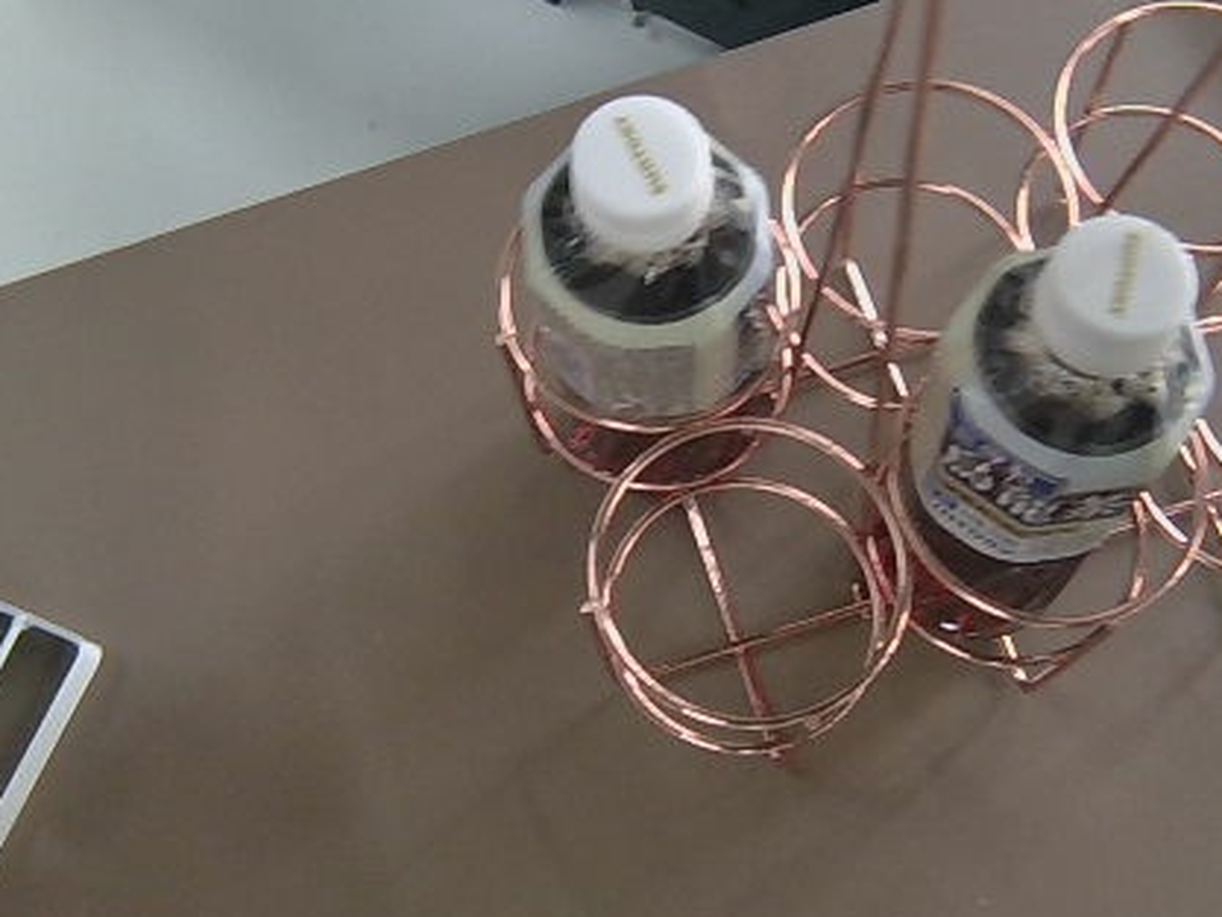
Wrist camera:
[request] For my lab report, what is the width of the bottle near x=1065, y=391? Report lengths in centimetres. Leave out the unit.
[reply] 5.9
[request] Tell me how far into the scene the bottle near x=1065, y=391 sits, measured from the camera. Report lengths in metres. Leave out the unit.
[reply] 0.298
